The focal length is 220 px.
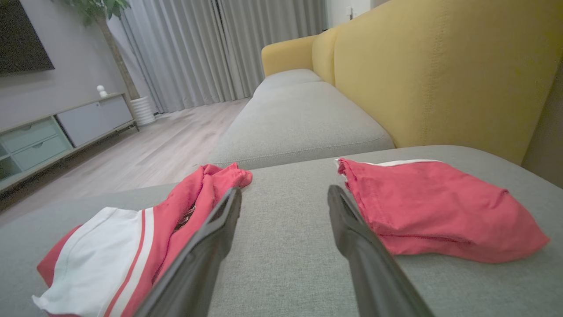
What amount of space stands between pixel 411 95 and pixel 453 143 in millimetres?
155

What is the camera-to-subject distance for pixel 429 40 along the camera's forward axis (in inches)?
17.49

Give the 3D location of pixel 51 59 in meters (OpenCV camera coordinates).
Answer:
(-2.334, -1.184, 2.044)

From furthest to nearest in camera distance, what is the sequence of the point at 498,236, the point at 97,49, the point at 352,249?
1. the point at 97,49
2. the point at 498,236
3. the point at 352,249

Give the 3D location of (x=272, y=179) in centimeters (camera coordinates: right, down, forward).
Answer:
(-1.8, 0.5, 38.8)

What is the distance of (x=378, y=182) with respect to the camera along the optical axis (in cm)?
25.3

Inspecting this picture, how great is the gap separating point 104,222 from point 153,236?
79mm

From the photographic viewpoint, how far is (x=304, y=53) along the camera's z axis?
243.7 centimetres

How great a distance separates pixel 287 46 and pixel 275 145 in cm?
229.3

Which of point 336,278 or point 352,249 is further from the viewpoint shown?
point 336,278

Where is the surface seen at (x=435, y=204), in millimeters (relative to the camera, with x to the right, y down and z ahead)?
(155, 28, 216)

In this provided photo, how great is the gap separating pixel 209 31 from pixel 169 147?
219.8 cm

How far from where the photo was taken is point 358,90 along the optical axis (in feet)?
3.078

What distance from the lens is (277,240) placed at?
0.834 ft

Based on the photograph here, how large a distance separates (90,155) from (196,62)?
2025mm

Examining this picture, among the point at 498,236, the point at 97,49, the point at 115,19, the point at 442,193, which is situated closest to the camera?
the point at 498,236

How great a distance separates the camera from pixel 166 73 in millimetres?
3378

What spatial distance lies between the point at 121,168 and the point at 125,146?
2.374ft

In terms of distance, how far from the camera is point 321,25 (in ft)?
10.009

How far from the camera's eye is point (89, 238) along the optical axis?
9.38 inches

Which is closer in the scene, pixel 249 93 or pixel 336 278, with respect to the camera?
pixel 336 278

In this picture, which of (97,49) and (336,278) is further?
(97,49)

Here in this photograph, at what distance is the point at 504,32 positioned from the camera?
0.395 meters
